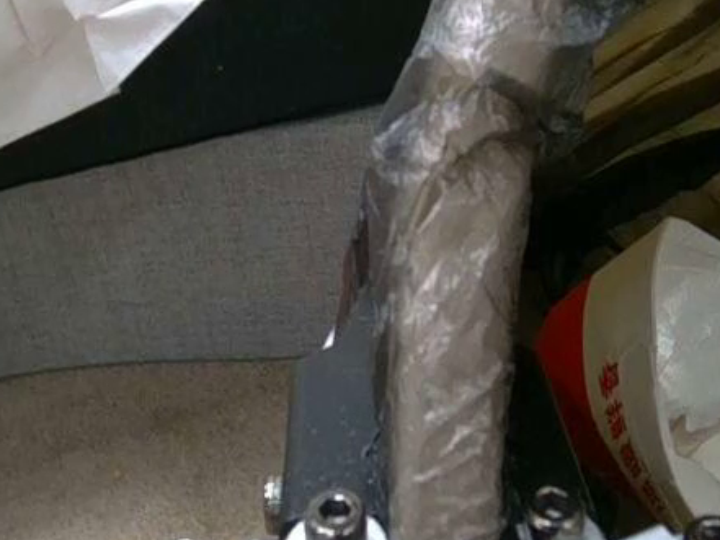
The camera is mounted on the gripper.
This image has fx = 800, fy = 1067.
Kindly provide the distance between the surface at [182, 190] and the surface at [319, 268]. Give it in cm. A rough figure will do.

roughly 12 cm

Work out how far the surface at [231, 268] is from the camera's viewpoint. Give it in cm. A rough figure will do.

roughly 67 cm

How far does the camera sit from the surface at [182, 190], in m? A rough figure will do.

roughly 0.63 m

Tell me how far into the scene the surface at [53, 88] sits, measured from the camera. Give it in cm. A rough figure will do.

roughly 50 cm

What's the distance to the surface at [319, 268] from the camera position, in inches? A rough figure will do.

roughly 26 in

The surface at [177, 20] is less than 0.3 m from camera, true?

no

